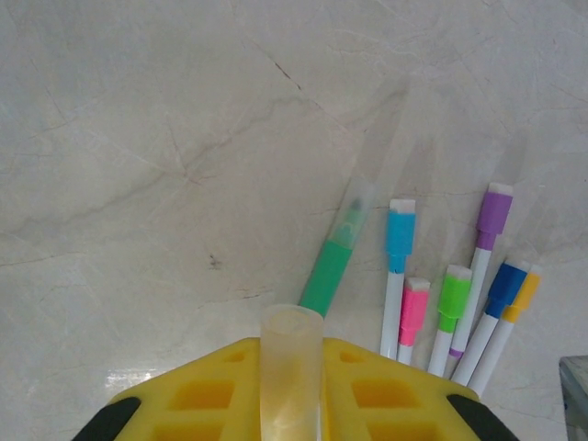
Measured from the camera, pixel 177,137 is 0.17 meters away.
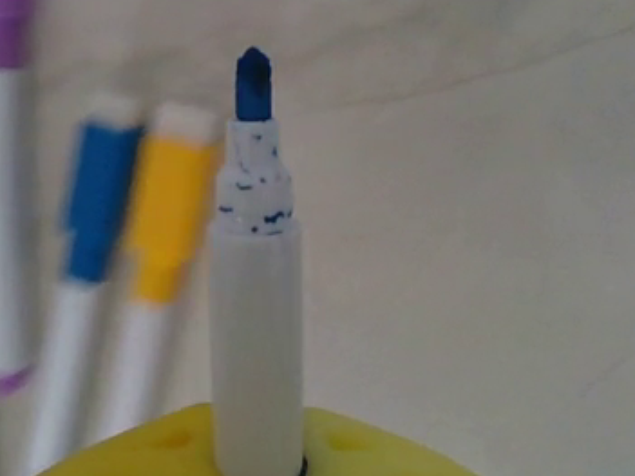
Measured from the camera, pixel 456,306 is 0.15 meters away.
